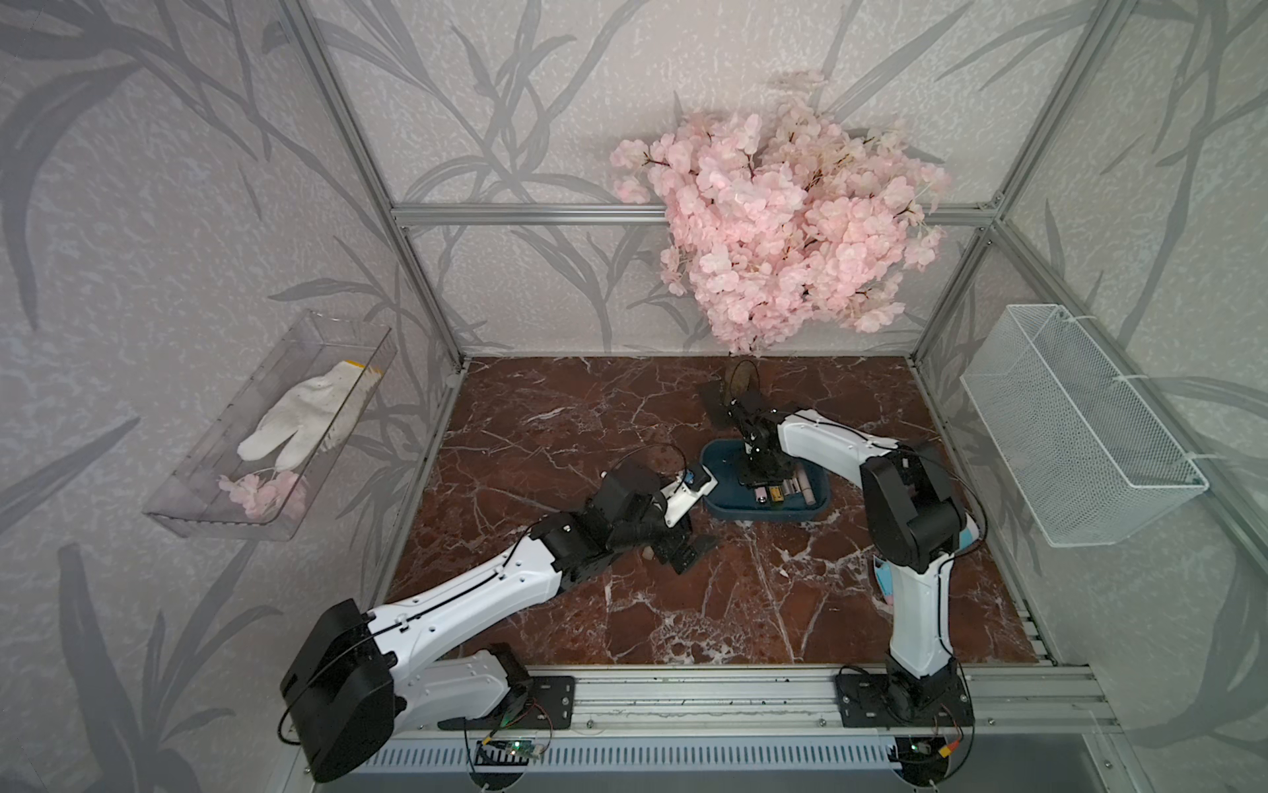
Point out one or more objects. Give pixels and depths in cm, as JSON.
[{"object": "white wire mesh basket", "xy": [1101, 473], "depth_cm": 61.6}, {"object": "pink cherry blossom tree", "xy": [790, 217], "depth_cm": 61.8}, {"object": "white work glove", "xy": [310, 419], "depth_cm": 68.3}, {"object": "aluminium front rail", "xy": [1032, 700], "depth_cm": 76.8}, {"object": "pink flower sprig on shelf", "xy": [286, 497], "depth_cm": 56.9}, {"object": "right circuit board with wires", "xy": [924, 760], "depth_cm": 72.1}]
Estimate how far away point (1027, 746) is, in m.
0.71
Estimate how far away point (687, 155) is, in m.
0.67
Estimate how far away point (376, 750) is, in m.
0.45
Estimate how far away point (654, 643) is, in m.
0.81
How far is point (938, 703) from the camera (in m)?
0.69
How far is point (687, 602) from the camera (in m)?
0.85
